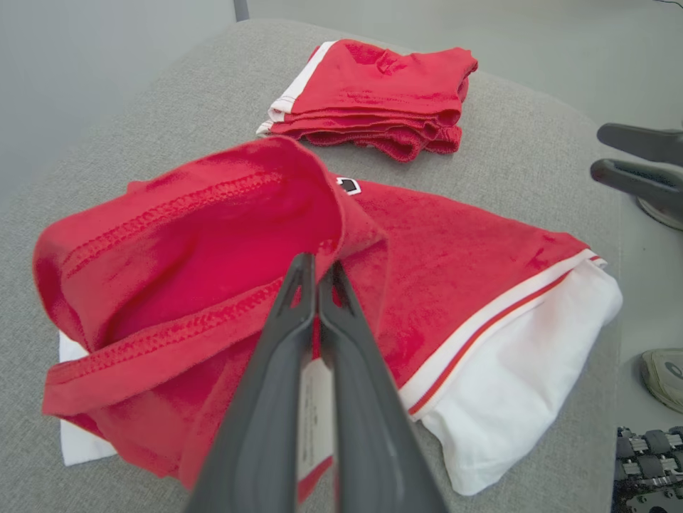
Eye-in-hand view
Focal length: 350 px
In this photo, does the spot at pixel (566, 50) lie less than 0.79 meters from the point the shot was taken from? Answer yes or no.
No.
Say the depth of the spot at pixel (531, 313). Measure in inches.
About 8.5 inches.
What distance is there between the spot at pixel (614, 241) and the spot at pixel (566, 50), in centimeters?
About 169.1 centimeters.
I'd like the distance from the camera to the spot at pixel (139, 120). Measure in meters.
About 0.317 meters.
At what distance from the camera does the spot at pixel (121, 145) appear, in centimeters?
About 29.5 centimeters.
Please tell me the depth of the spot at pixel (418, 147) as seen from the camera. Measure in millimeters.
About 286 millimeters.
